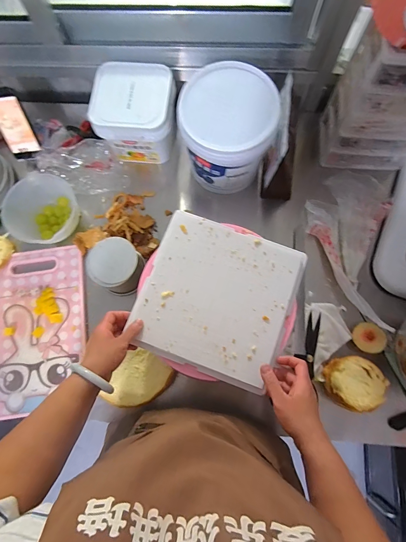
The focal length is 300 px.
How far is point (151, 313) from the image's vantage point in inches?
21.03

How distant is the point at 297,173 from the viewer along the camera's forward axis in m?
0.843

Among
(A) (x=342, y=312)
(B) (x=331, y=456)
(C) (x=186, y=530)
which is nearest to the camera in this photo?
(C) (x=186, y=530)

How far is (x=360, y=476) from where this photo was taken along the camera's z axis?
1.192 meters

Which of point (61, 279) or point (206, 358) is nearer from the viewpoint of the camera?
point (206, 358)

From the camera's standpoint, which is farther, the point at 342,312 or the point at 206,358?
the point at 342,312

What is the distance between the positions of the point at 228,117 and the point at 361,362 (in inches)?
21.40

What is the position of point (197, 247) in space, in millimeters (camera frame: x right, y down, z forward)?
(-11, -44, 561)

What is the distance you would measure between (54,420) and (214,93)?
62.8 cm

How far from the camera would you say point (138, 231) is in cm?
70.2

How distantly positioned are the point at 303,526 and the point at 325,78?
0.839 metres

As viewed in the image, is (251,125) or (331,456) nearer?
(331,456)

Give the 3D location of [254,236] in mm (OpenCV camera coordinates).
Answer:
(97, -65, 570)

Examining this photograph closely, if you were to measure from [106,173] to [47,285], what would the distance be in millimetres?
300

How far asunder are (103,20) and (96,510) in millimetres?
859

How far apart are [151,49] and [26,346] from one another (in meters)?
0.738

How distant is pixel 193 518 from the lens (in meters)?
0.271

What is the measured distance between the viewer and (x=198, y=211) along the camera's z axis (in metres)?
0.822

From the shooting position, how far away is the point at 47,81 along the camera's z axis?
2.530 ft

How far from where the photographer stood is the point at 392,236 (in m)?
0.678

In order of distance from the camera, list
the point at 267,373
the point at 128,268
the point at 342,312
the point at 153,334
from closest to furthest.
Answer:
the point at 267,373 → the point at 153,334 → the point at 128,268 → the point at 342,312

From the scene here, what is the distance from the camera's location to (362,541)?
13.08 inches

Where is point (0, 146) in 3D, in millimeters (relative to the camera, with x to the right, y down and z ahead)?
(-522, -320, 773)
